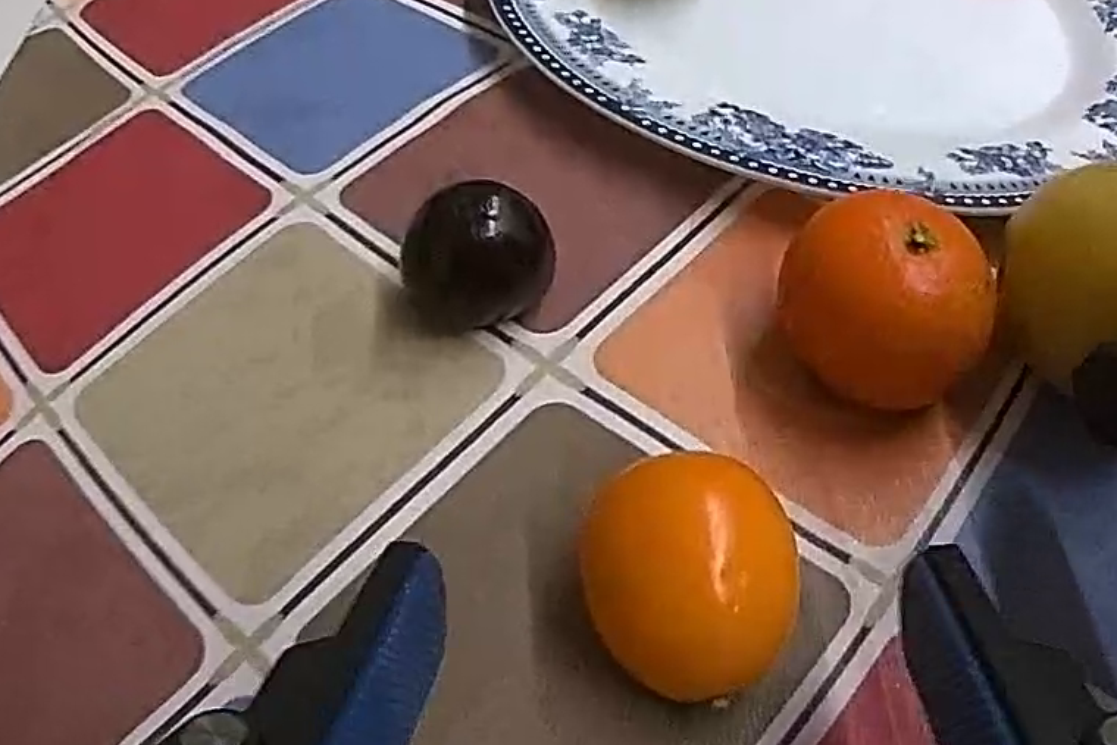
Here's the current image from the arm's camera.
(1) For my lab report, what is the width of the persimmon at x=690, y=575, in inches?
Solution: Around 1.2 inches, I'd say.
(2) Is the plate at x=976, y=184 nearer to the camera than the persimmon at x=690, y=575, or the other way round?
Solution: The persimmon is nearer.
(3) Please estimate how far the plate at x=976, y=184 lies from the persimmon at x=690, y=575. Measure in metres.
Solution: Best guess: 0.119 metres.
